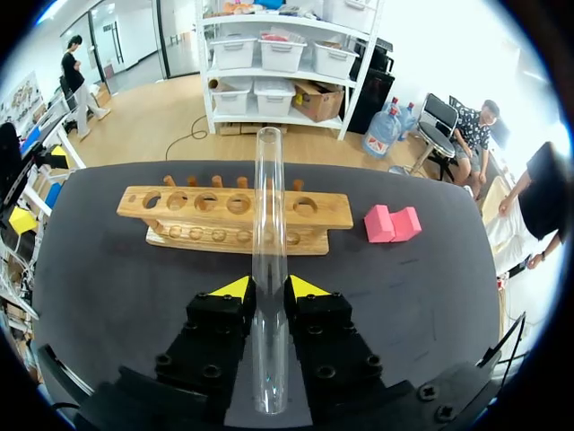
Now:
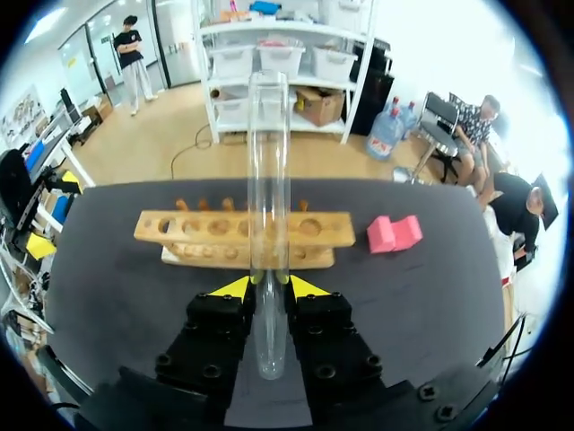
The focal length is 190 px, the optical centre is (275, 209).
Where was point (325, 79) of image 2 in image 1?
[325, 75]
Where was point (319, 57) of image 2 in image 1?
[320, 54]
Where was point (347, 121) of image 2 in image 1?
[345, 118]
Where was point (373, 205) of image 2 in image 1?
[371, 194]
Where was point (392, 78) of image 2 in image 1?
[392, 78]
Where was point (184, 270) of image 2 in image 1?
[169, 252]
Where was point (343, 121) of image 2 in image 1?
[341, 118]
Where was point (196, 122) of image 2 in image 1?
[193, 113]
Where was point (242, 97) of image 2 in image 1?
[240, 90]
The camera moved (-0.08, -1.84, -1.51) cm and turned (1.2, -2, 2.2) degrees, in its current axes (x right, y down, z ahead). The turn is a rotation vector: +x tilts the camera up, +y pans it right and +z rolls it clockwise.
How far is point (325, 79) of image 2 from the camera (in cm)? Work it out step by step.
In image 1: (325, 75)
Lens distortion: too large to triangulate
Estimated depth ≈ 107.3 cm
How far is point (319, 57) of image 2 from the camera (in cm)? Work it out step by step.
In image 1: (320, 54)
Lens distortion: too large to triangulate
Estimated depth ≈ 91.7 cm
